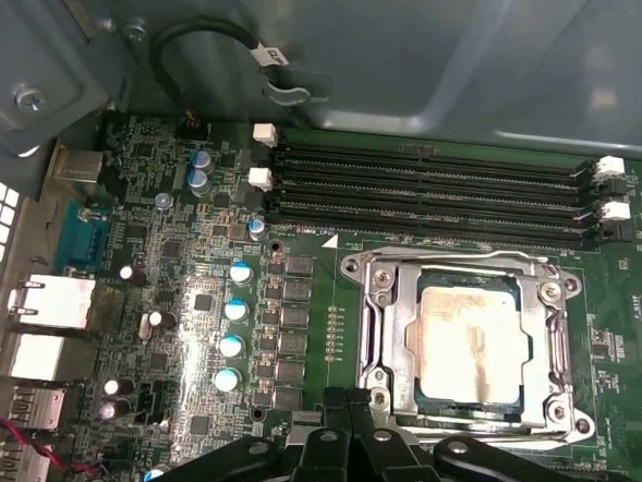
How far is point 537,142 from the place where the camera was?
196mm

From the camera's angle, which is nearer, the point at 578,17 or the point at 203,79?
the point at 578,17

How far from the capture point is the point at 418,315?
0.559ft

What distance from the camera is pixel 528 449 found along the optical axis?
0.528 ft

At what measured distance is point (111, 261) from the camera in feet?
0.576

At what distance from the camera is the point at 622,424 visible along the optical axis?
0.556 feet

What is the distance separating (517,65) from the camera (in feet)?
0.497

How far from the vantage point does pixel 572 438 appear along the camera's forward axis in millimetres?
165

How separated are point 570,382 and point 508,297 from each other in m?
0.040

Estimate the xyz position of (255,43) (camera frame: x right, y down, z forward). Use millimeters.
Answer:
(-23, -70, 151)

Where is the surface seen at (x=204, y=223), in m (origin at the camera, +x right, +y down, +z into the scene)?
(-0.049, -0.008, 0.182)

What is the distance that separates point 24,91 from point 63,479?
0.419 feet

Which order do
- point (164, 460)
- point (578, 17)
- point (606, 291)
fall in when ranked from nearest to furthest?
point (578, 17)
point (164, 460)
point (606, 291)

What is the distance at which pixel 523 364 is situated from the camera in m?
0.166

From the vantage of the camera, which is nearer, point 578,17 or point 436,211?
point 578,17

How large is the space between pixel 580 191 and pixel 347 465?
0.518 ft

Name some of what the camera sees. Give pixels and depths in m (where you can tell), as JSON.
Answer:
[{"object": "cpu cover", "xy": [552, 326], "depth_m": 0.173}, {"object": "looped black cable", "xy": [218, 25]}, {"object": "green motherboard", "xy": [191, 291], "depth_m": 0.174}]

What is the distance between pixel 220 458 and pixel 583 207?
17.5cm
